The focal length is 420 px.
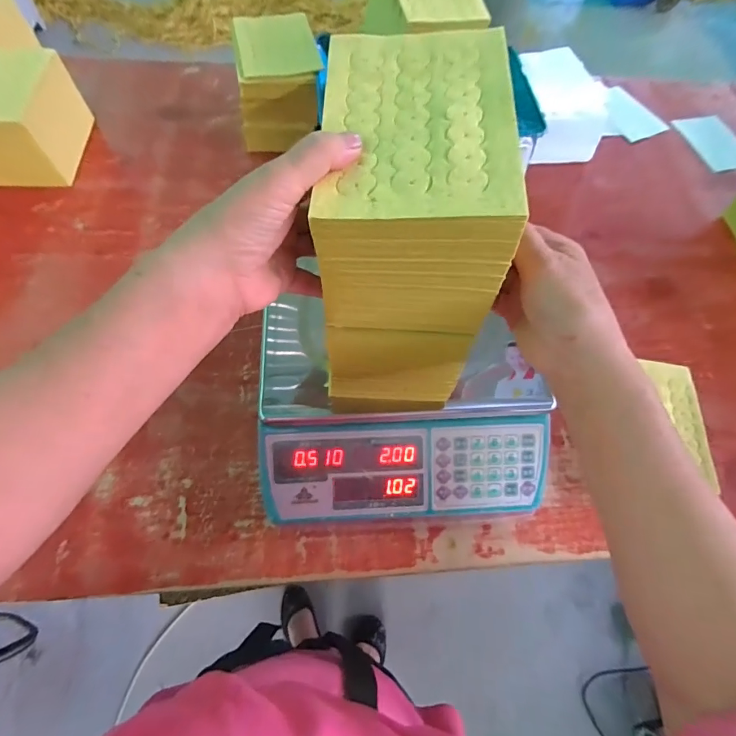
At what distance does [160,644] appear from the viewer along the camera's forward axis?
1090 mm

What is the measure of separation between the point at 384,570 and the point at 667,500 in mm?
284

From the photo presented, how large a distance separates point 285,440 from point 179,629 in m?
1.031

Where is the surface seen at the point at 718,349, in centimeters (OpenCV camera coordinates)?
(48.0, -2.6, 56.9)

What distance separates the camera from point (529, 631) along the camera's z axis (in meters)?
1.181

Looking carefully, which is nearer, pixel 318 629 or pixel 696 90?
pixel 696 90

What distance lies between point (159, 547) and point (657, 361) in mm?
644

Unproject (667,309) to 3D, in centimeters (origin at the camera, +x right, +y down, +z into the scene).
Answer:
(42.0, -8.3, 58.2)

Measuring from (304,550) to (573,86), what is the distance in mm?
836

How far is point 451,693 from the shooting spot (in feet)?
3.693

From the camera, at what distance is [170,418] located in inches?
18.55

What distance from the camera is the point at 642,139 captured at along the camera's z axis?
743mm

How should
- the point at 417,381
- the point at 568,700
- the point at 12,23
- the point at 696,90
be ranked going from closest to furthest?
the point at 417,381, the point at 12,23, the point at 696,90, the point at 568,700

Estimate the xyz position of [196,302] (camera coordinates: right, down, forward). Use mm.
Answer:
(-91, -35, 221)

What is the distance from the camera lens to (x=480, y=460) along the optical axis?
42.9cm

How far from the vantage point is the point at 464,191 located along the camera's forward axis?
22.6cm

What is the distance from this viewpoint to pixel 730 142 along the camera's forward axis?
2.513 feet

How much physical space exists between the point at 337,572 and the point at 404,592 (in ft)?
3.053

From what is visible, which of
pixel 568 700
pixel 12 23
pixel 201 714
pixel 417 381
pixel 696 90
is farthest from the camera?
pixel 568 700

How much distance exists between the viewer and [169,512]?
449mm

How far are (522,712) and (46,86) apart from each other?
1.631m

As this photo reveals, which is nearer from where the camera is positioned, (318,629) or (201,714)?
(201,714)

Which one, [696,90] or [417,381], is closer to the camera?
[417,381]
